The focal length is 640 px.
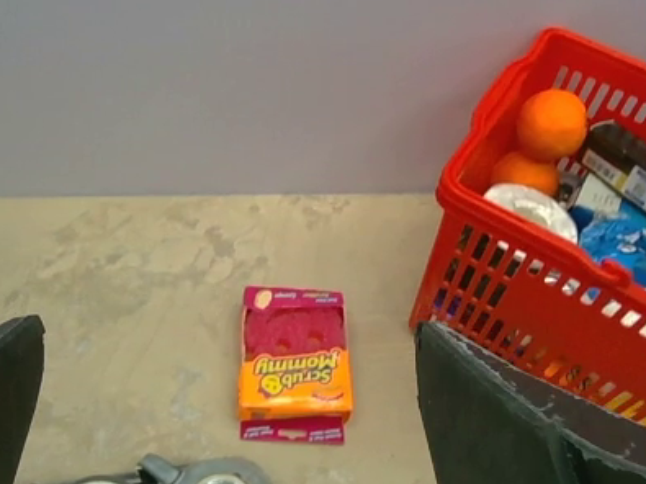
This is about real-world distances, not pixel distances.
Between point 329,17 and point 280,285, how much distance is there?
294mm

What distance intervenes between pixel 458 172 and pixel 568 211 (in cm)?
22.7

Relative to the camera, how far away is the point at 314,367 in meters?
0.621

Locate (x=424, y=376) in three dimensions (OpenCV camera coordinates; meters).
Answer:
(0.022, 0.029, 0.142)

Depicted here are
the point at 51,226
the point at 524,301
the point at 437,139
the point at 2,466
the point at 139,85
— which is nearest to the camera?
the point at 2,466

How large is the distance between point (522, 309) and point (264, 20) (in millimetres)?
368

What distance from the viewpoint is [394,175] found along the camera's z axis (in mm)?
836

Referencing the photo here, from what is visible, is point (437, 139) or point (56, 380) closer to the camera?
point (56, 380)

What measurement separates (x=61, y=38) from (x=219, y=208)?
27.3 cm

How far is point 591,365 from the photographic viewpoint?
0.590m

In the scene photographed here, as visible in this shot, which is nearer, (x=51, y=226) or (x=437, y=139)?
(x=51, y=226)

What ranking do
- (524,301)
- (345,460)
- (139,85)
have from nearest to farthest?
(524,301) < (345,460) < (139,85)

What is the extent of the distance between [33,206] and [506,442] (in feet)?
2.399

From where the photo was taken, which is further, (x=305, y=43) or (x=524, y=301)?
(x=305, y=43)

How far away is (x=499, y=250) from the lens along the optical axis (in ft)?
1.832

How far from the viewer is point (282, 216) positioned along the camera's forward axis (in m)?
0.789

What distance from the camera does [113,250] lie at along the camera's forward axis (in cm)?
70.8

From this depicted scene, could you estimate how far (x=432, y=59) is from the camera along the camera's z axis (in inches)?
27.88

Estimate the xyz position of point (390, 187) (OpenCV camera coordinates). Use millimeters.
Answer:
(87, -72, 851)

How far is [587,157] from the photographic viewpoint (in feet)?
2.381

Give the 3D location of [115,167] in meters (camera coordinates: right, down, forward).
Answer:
(-0.244, -0.088, 0.729)

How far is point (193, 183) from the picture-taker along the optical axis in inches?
30.52

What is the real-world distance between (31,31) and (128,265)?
26.5cm
